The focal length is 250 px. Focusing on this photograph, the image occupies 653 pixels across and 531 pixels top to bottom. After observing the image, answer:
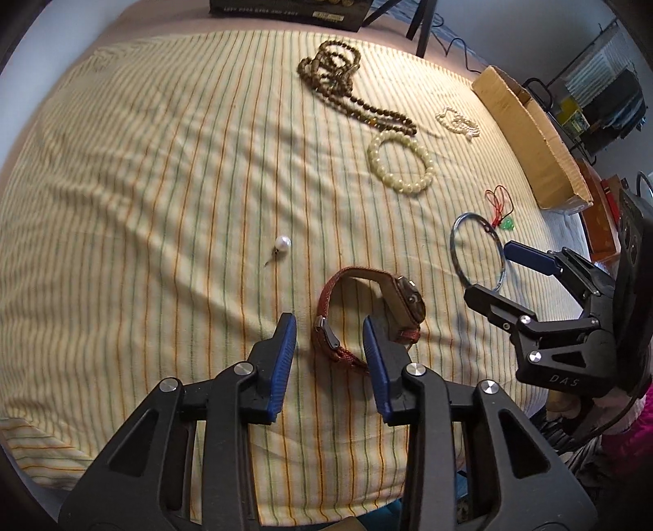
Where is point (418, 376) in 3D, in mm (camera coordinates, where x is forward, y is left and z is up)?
(71, -29, -38)

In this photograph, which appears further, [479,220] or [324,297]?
[479,220]

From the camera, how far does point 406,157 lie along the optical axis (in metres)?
0.188

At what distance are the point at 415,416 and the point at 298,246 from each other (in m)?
0.106

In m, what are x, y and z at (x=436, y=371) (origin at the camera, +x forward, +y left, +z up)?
(0.140, -0.071, -0.075)

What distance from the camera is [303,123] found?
168mm

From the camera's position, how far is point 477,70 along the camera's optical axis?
393 mm

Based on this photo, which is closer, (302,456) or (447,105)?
(302,456)

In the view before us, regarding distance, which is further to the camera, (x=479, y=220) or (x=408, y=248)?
(x=479, y=220)

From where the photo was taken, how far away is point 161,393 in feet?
0.183

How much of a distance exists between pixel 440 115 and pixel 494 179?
9.2cm

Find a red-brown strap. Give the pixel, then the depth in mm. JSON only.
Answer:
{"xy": [324, 298], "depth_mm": 127}

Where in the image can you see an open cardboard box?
[531, 135]

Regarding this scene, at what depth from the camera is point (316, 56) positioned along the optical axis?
0.653 feet

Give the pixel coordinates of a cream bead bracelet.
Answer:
[400,163]

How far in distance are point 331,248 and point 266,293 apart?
4.6 cm

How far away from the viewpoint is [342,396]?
122 mm

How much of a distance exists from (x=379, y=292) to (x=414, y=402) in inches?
3.41

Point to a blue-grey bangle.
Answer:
[478,251]

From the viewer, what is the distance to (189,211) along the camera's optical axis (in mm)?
127

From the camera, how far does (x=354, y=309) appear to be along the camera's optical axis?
140 millimetres

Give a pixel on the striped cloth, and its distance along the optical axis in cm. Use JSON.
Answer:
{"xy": [143, 184], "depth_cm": 12.1}
